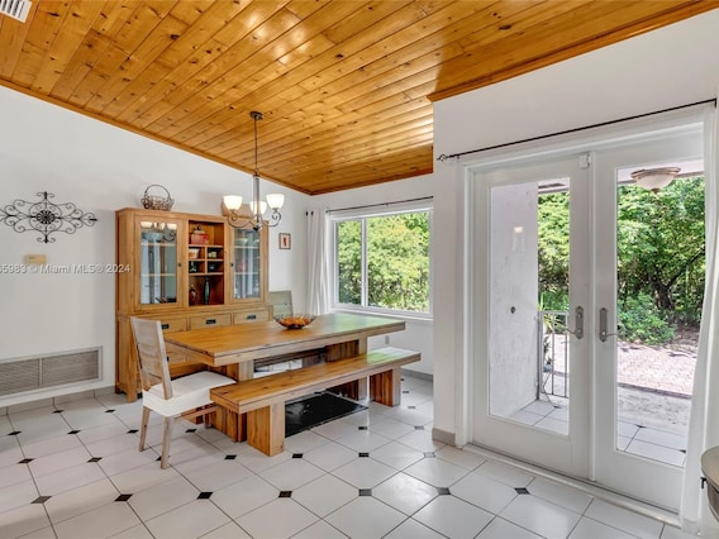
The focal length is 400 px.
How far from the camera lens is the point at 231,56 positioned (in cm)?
268

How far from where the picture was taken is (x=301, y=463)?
2662 millimetres

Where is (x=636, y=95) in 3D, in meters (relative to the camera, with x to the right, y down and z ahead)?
(1.47, -0.92, 2.05)

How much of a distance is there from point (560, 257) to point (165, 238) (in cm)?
375

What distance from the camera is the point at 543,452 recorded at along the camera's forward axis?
8.16 feet

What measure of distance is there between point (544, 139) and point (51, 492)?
358 centimetres

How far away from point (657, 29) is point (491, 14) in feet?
2.74

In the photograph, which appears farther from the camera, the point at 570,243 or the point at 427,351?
the point at 427,351

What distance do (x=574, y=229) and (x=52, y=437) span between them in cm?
404

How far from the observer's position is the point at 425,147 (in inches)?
151

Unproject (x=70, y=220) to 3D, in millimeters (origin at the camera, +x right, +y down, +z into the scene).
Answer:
(-2771, -468, 3919)

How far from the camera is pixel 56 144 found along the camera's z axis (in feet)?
12.6

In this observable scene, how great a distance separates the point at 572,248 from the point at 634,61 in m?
1.04

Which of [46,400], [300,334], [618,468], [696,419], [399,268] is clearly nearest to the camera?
[696,419]

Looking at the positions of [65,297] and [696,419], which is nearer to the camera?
[696,419]

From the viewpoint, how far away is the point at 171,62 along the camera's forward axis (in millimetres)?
2859

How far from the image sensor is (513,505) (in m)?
2.15

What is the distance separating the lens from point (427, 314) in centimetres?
469

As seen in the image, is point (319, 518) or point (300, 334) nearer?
point (319, 518)

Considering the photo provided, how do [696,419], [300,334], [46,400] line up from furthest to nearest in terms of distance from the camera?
1. [46,400]
2. [300,334]
3. [696,419]

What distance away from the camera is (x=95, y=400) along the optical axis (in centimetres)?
395

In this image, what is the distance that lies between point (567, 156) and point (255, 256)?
12.1 ft

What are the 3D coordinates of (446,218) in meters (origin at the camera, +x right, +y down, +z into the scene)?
(0.64, -0.37, 2.87)
